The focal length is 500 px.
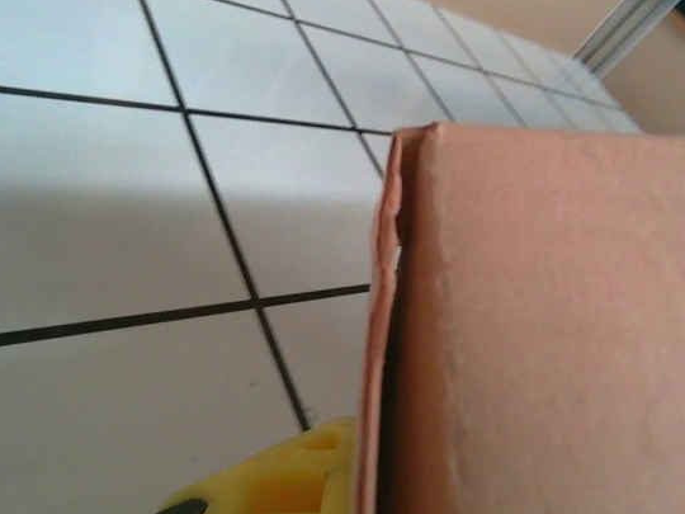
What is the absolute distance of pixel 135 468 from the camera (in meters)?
0.133

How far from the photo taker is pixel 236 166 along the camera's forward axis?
0.722ft

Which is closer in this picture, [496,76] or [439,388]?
[439,388]

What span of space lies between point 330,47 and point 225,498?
0.313m

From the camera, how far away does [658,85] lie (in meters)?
0.651

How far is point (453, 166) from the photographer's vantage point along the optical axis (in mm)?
73

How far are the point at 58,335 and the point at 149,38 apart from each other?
0.161 meters

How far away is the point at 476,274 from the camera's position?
6.3 centimetres

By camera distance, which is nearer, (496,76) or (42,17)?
(42,17)

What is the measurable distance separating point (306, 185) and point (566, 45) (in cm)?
58.9

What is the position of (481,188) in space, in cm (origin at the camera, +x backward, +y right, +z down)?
(-7.1, 2.0, -1.0)

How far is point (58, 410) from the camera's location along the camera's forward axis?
13.2 centimetres

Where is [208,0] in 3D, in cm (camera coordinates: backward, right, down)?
(-28.9, -7.6, -14.6)

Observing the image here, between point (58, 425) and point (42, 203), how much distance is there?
0.074 metres

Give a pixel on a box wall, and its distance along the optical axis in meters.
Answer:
(566, 362), 0.058 meters

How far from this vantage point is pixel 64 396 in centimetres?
13.5

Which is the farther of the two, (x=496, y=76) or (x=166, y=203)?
(x=496, y=76)

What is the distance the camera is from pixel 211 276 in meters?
0.180
